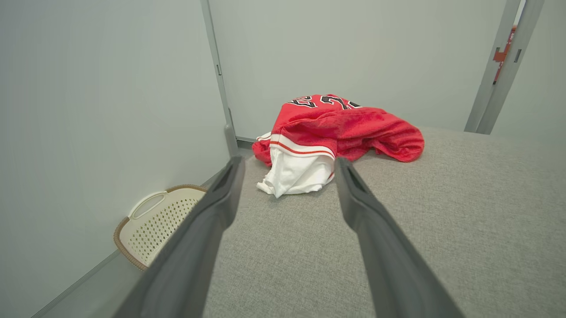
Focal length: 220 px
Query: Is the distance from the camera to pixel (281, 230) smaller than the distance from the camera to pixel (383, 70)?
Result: yes
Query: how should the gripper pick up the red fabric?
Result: pinch a raised fold and lift slowly
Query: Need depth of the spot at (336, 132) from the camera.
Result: 31.0cm
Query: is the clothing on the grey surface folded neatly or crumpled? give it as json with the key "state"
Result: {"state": "crumpled"}
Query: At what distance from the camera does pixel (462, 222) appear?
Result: 23.5cm
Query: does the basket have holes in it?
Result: yes, it has lots of small holes.
